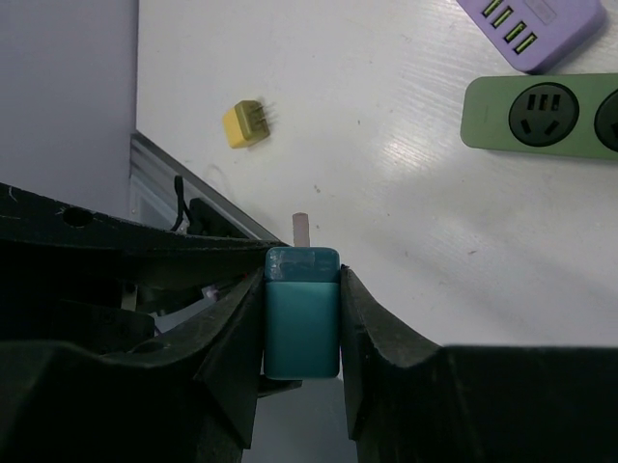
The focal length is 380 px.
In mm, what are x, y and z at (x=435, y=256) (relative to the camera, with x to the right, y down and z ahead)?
(102, 23, 322)

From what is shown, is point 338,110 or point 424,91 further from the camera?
point 338,110

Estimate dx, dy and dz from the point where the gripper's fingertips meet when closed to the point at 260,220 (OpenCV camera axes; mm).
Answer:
(-63, -29, 315)

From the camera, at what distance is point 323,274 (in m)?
0.13

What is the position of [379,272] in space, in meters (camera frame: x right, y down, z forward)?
(0.060, 0.042, 0.365)

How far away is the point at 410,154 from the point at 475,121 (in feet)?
0.24

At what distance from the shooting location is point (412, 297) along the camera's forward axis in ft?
1.14

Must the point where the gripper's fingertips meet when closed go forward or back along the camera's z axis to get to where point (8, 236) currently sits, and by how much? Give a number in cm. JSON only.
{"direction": "back", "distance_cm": 2.8}

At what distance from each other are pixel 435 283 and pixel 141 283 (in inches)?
9.65

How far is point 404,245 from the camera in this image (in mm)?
340

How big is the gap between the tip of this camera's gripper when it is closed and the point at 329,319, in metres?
0.06

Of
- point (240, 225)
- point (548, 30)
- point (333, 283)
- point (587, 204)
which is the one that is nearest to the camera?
point (333, 283)

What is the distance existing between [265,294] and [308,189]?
0.29 m

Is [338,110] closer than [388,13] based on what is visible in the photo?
No

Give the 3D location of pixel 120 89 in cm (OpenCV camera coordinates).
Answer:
(-30.6, -21.9, 58.7)

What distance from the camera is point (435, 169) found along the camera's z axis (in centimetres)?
30.5

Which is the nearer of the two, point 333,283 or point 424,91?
point 333,283

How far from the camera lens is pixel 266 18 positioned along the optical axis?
38.6 cm

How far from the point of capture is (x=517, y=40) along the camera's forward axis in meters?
0.22

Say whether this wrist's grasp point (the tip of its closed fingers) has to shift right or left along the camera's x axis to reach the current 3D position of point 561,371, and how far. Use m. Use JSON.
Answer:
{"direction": "right", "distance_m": 0.027}

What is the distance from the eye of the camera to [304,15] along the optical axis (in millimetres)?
355

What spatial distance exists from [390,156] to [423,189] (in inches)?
1.62

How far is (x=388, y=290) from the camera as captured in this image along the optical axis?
36.3 centimetres

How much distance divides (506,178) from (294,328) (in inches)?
9.02

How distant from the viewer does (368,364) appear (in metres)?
0.03

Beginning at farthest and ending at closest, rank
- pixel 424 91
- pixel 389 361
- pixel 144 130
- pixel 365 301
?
pixel 144 130
pixel 424 91
pixel 365 301
pixel 389 361

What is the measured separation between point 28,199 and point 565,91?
264 mm
